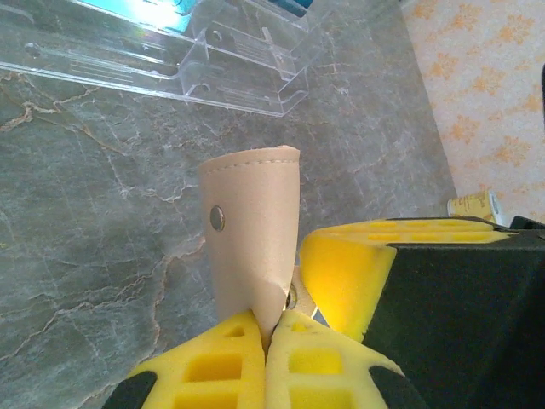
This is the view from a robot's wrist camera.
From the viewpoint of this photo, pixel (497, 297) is 3 in away.
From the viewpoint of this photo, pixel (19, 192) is 5 in away.
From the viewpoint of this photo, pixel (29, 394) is 5 in away.
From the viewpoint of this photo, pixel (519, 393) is 3 in away.
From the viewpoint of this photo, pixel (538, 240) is 4 in away.
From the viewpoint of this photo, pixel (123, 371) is 6 in away.
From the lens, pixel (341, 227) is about 5 in away.
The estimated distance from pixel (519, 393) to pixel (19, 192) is 7 in.
